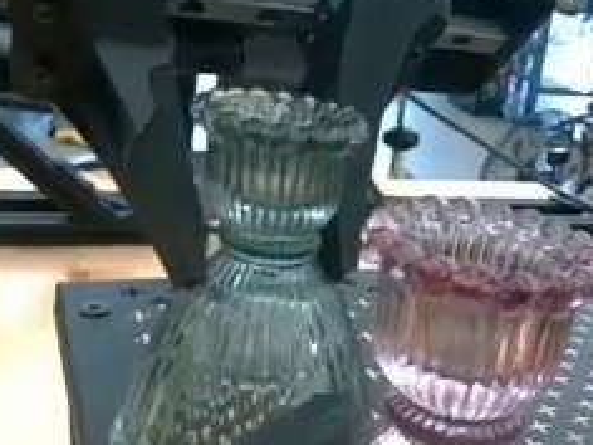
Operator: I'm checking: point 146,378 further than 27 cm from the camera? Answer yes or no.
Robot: no
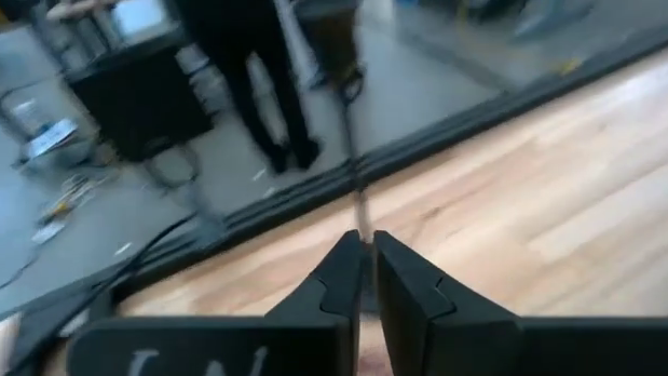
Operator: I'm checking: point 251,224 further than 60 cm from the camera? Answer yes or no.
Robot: no
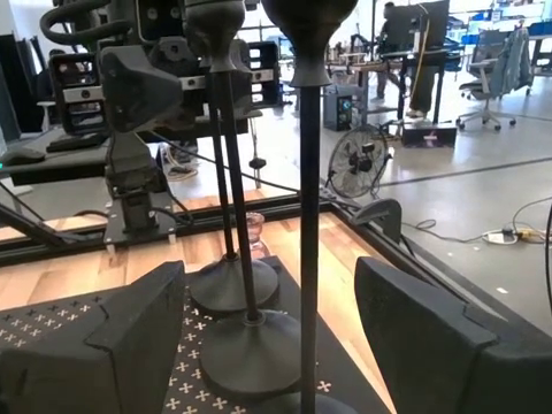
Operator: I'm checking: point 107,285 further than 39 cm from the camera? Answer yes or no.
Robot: yes
